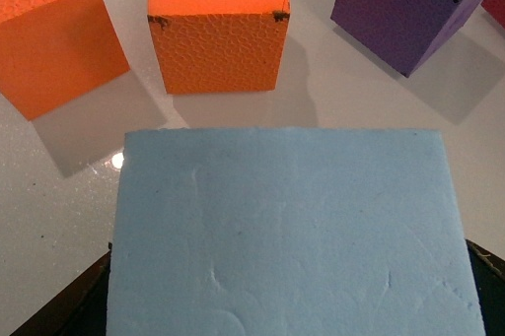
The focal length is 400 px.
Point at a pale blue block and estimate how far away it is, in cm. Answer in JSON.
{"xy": [292, 264], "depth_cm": 6.6}
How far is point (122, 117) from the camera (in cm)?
20.6
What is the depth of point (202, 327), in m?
0.062
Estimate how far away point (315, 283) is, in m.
0.065
